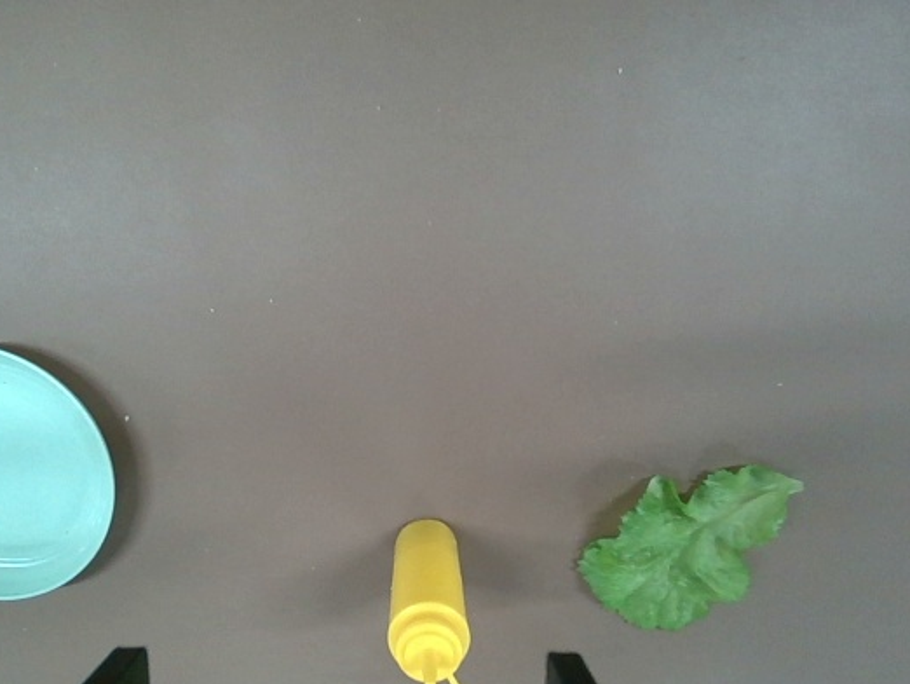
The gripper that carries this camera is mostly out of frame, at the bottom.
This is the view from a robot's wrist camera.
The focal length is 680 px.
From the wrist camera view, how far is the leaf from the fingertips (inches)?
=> ~16.1 in
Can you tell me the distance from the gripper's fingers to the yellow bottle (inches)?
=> ~8.7 in
